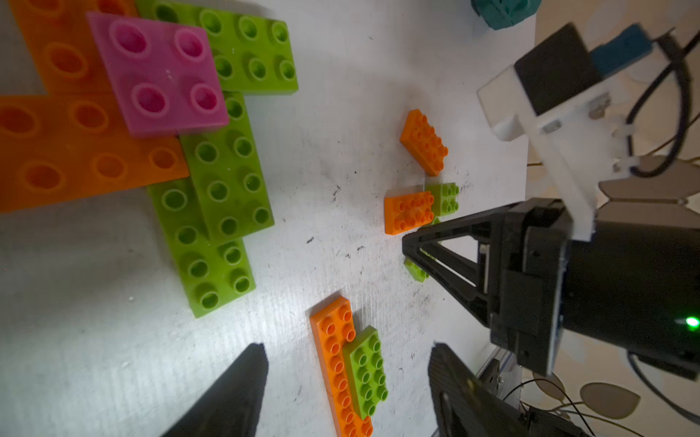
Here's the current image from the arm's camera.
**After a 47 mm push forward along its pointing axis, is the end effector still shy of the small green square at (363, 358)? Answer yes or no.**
yes

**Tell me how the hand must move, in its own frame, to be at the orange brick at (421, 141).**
6.9 cm right; 4.4 cm up; 17.2 cm forward

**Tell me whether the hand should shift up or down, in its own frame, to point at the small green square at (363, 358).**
down

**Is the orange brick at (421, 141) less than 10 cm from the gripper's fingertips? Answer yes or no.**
no

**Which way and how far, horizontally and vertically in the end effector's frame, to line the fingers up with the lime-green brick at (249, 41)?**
4.6 cm left; 10.5 cm up

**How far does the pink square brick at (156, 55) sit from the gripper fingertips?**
11.8 cm

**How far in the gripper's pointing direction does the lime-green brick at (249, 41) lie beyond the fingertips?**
7.2 cm

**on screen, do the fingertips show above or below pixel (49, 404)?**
above

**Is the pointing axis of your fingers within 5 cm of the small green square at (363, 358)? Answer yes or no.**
no

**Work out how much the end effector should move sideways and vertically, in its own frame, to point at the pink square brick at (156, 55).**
6.1 cm left; 9.6 cm up

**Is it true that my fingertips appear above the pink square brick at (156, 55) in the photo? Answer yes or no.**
no

